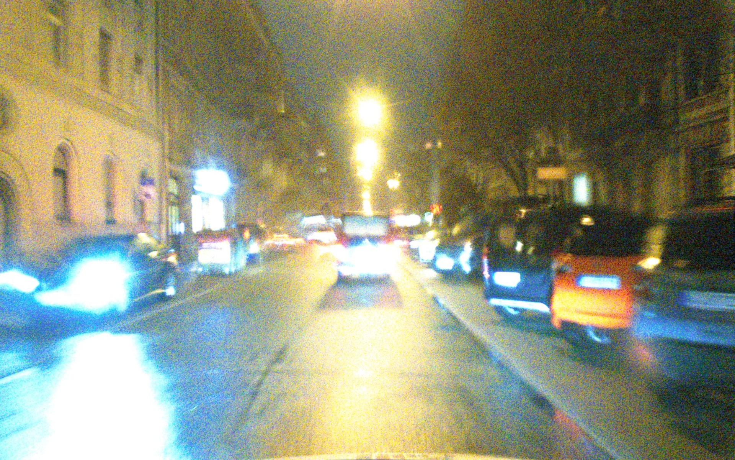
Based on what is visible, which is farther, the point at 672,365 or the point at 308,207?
the point at 308,207

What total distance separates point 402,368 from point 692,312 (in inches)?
134

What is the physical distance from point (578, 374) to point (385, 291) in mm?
8682

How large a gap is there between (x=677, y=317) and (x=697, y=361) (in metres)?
0.33

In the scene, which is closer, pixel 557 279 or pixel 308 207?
pixel 557 279

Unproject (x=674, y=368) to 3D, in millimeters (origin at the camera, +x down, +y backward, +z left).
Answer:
(1012, -4630, -2255)

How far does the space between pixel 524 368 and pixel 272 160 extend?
162 feet

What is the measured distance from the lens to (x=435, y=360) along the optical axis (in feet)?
24.5

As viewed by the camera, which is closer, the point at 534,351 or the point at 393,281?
the point at 534,351

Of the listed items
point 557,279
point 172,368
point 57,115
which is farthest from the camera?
point 57,115

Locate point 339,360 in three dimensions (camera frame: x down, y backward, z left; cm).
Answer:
(155, -746, 41)

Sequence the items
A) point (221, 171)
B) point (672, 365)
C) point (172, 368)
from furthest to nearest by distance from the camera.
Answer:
point (221, 171) → point (172, 368) → point (672, 365)

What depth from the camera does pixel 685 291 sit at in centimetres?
462

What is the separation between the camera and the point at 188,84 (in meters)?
27.9

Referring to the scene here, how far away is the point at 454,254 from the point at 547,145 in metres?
4.17

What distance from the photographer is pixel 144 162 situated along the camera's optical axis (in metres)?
21.0

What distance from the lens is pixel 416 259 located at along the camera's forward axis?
24.8 m

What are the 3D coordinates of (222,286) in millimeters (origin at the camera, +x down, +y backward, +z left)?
(1522, -16458, 4018)

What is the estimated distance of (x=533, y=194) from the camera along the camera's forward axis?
1865cm

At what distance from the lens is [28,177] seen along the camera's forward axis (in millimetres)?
14655

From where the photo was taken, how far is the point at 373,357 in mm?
7604

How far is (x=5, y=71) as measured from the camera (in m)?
13.9

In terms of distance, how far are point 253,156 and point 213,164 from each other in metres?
12.0
